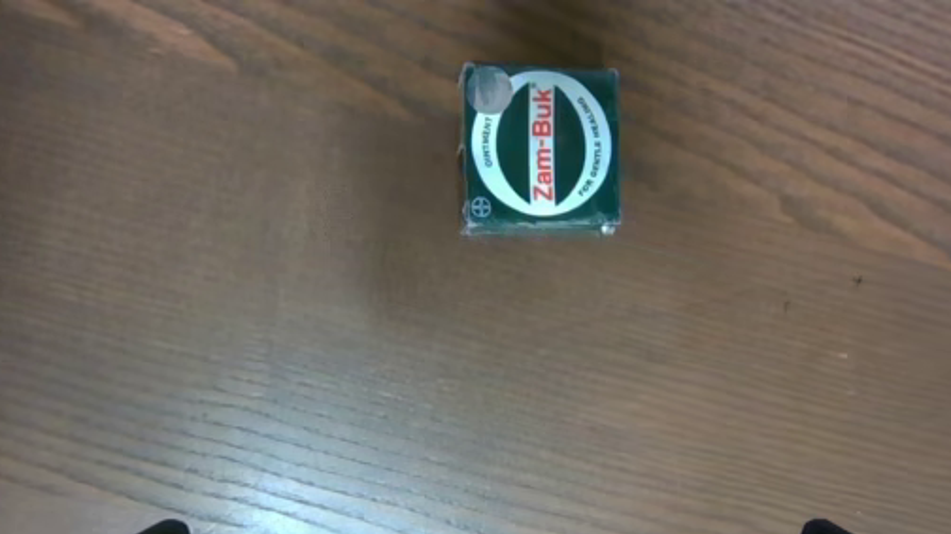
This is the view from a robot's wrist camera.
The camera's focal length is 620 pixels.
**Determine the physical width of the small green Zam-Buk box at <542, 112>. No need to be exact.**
6 centimeters

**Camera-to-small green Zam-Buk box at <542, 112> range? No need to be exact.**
24 centimeters

